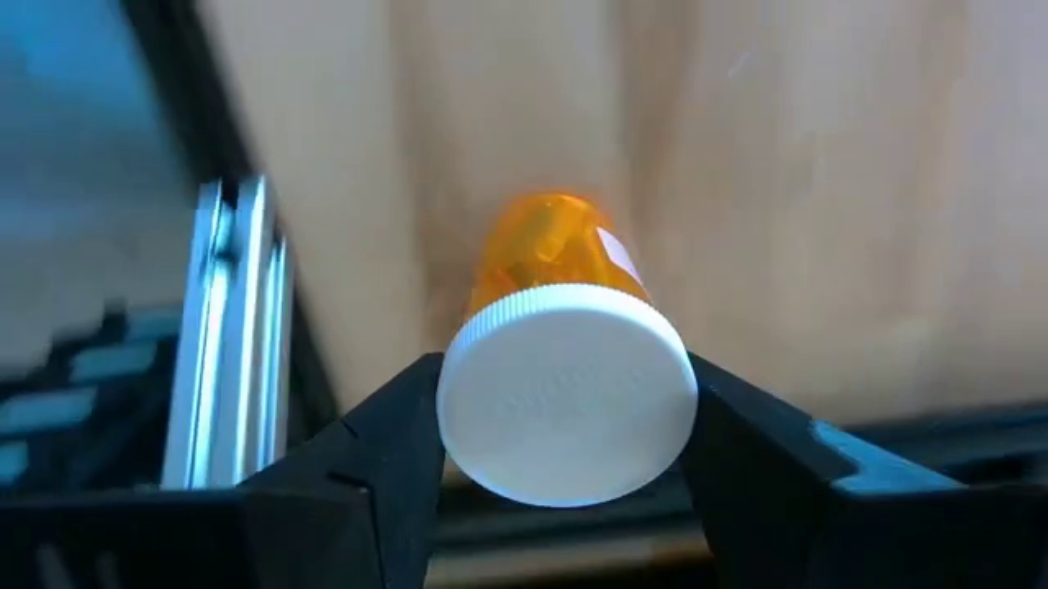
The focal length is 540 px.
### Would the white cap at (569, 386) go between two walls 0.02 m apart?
Nope.

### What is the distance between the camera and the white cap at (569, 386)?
8.7 cm.

